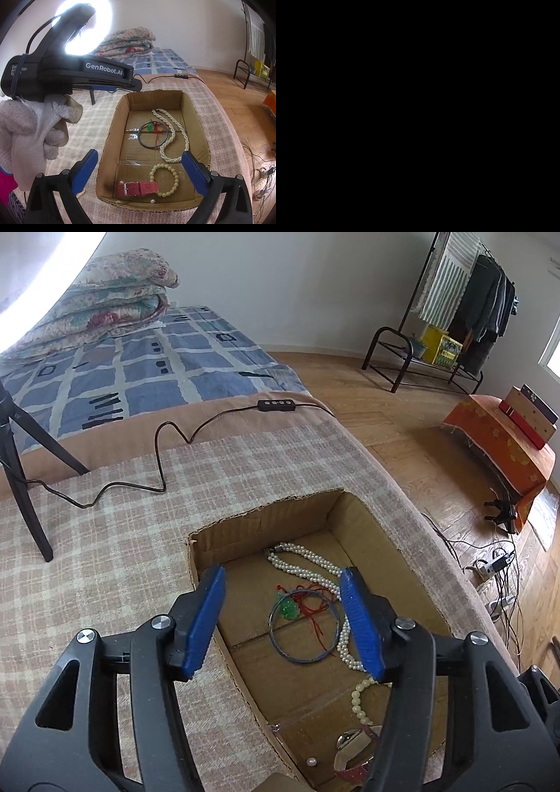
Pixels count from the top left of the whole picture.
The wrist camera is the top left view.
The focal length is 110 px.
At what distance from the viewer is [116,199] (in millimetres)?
146

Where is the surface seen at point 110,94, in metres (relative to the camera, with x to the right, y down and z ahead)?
(-0.120, -0.107, 0.424)

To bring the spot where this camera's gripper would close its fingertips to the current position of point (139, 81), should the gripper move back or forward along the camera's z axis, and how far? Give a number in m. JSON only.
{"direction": "forward", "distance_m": 0.026}

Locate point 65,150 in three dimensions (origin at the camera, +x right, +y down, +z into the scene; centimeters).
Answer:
(-21.5, 9.1, 25.0)

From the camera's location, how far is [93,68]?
70 mm

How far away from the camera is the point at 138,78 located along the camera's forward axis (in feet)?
1.615

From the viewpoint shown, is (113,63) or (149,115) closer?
(113,63)

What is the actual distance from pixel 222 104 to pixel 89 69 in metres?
1.065

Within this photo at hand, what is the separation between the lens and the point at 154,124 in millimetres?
265

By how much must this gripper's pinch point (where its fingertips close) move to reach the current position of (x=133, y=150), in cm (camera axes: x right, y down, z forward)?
(-1.4, 3.1, 10.0)

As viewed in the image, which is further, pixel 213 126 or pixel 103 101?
pixel 103 101

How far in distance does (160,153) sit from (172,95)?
0.512 ft

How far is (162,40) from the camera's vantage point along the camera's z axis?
1152mm

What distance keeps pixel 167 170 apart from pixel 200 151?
2.82 inches

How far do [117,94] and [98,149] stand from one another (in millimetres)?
243

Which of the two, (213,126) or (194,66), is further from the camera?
(194,66)

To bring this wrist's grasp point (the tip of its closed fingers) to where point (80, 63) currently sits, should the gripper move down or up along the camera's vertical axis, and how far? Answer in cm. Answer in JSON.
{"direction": "up", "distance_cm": 7.8}

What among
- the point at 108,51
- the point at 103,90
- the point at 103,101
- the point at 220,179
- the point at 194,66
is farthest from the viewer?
the point at 194,66

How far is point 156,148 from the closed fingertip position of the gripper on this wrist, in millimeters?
104

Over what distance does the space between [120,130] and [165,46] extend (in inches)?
59.16

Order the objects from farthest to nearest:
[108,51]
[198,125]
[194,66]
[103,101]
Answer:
[194,66], [108,51], [103,101], [198,125]

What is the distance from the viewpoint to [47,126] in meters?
0.070

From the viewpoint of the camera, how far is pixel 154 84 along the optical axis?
42.8 cm

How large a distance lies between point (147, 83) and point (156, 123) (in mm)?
238

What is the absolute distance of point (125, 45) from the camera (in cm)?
87.1

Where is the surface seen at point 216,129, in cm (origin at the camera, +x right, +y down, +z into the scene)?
(20.5, 2.5, 22.4)

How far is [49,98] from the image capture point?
0.236 feet
